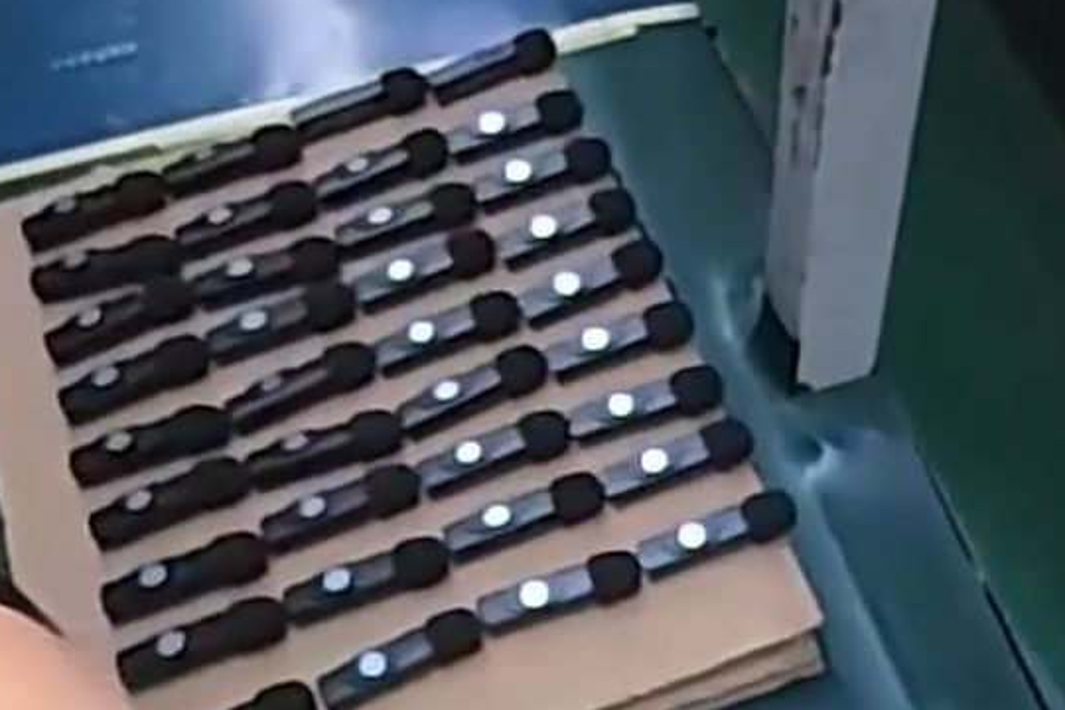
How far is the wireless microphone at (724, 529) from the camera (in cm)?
63.0
